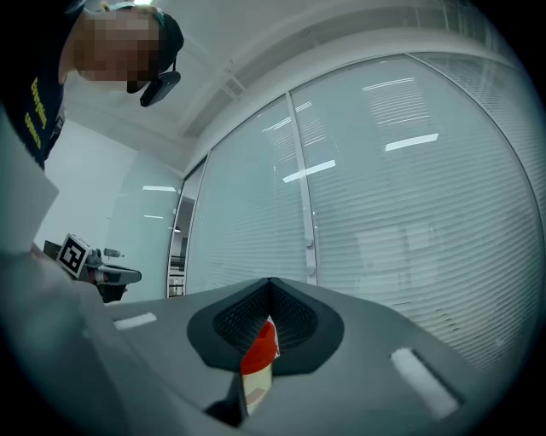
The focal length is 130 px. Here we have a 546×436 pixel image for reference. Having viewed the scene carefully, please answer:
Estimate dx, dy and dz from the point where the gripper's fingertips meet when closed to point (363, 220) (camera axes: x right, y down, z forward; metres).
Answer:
(0.296, -0.035, 0.251)

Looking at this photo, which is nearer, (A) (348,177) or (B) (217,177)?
(A) (348,177)

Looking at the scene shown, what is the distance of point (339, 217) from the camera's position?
405 millimetres

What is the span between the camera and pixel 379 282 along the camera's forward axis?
0.28m

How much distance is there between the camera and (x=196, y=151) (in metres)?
1.87

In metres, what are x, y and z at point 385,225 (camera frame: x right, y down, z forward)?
(0.342, 0.030, 0.313)

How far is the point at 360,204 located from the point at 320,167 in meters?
0.23

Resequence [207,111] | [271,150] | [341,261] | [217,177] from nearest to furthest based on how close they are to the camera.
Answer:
[341,261]
[271,150]
[217,177]
[207,111]

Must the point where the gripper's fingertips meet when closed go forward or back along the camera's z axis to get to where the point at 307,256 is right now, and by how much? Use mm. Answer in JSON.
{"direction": "forward", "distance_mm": 318}

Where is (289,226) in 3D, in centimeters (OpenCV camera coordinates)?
(7.1, 4.7, 51.2)

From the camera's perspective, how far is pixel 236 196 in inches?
30.85

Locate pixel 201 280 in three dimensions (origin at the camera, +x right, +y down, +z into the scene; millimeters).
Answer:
(-500, 468, 793)

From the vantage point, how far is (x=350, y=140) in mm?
441

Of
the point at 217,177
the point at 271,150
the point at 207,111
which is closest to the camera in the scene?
the point at 271,150

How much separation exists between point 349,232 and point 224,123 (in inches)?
74.14

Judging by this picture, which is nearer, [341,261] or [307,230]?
[341,261]

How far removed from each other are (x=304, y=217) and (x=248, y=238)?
0.30m

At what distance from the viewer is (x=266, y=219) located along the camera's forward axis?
59.2cm

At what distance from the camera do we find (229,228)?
0.74m

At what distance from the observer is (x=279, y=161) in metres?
0.65

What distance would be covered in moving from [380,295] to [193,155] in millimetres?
2688

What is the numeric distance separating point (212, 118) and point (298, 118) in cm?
223.8

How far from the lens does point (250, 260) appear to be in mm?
583

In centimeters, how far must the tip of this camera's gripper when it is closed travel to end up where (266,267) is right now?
44.9

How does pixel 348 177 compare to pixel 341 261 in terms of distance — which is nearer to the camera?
pixel 341 261

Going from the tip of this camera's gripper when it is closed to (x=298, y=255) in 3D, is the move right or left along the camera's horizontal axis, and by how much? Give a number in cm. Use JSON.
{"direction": "right", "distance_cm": 10.4}

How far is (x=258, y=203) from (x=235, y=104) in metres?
1.87
